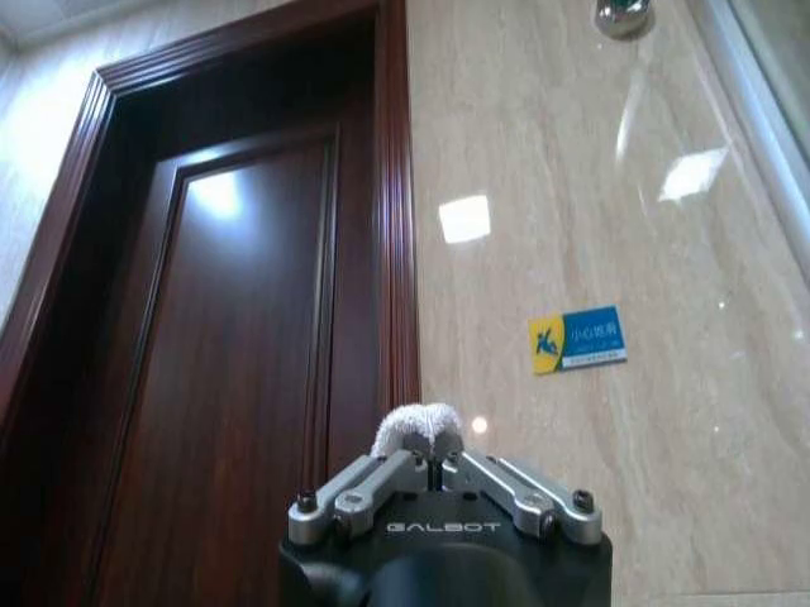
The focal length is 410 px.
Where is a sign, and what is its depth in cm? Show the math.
Location: (575, 340)
Edge pixels: (532, 347), (621, 332)
Size in the image = sqrt((621 - 532)**2 + (347 - 332)**2) = 90 px
Actual size ~ 11.8 cm
Depth = focal length * actual size / size in the image = 410 * 11.8 / 90 = 53.8 cm
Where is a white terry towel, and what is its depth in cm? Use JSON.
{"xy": [409, 423], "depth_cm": 19.7}
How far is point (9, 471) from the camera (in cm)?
71.4
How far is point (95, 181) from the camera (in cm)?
93.0
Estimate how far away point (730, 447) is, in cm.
47.5
